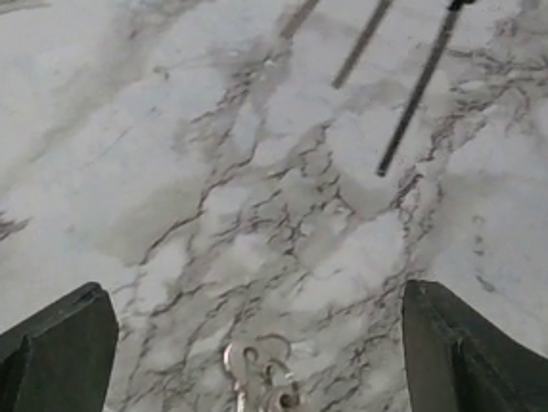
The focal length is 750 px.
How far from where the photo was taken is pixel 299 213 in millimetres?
330

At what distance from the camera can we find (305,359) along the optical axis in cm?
29.1

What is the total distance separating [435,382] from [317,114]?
261 mm

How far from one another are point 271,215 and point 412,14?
18.3 centimetres

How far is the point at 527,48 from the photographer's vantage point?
0.46 m

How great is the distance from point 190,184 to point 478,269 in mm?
137

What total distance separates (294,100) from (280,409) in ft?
0.51

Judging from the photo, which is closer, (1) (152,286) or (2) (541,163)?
(1) (152,286)

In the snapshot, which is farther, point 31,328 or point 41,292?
point 41,292

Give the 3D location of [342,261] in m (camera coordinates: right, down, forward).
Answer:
(0.029, 0.024, 0.323)

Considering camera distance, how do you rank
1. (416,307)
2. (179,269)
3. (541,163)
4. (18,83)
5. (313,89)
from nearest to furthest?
1. (416,307)
2. (179,269)
3. (18,83)
4. (313,89)
5. (541,163)

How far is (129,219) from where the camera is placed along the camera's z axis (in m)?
0.30

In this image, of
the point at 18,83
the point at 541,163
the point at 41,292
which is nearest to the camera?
the point at 41,292

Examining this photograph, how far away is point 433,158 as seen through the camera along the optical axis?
14.85 inches

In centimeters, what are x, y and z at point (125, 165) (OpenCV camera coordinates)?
(-6.2, -1.7, 31.5)

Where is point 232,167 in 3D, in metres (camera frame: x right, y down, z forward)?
(-0.018, -0.017, 0.332)

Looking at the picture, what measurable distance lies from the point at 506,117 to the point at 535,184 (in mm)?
45

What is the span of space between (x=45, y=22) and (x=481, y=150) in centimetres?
22.5

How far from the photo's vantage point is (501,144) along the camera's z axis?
0.40 meters

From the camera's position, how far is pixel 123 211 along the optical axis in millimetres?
302

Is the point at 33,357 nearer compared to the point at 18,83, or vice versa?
the point at 33,357

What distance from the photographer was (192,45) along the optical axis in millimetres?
367

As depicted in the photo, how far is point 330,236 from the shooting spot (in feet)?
1.08
